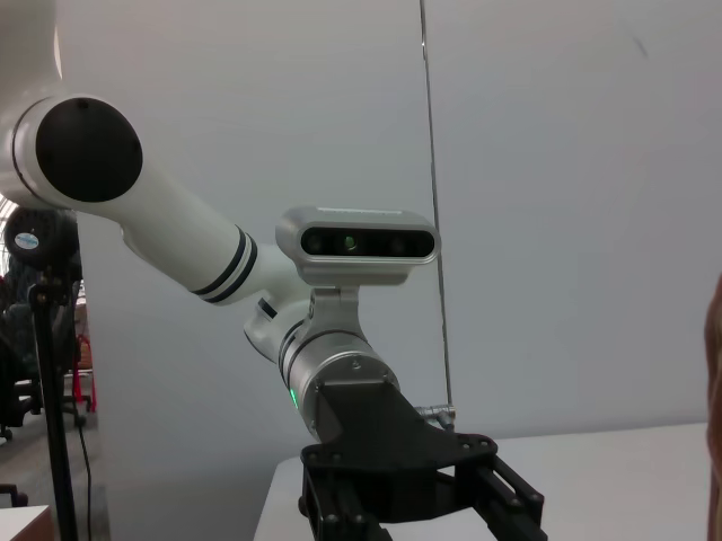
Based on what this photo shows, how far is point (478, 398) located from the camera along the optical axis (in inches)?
29.97

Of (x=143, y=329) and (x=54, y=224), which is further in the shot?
(x=54, y=224)

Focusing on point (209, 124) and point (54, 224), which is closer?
point (209, 124)

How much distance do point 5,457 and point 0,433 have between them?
28.4cm

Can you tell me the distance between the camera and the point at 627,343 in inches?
30.01

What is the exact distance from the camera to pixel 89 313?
28.91 inches

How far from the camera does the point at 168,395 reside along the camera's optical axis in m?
0.743

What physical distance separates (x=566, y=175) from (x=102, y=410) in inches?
22.19

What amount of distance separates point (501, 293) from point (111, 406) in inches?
17.35

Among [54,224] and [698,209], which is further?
[54,224]

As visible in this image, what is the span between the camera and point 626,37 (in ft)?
2.448

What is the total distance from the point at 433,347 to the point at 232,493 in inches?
10.65

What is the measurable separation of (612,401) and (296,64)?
1.662ft

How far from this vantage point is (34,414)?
131.15 inches

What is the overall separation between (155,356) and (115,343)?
0.044m

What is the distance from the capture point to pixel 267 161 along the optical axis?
739 millimetres

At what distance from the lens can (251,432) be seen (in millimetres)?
748

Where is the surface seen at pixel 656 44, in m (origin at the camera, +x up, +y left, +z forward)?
(0.247, -0.311, 0.747)

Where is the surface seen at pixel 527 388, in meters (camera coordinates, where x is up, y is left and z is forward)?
(-0.129, -0.177, 0.762)

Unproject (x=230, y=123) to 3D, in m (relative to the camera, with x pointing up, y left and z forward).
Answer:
(0.160, 0.148, 0.736)

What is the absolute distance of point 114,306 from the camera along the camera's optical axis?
736 millimetres
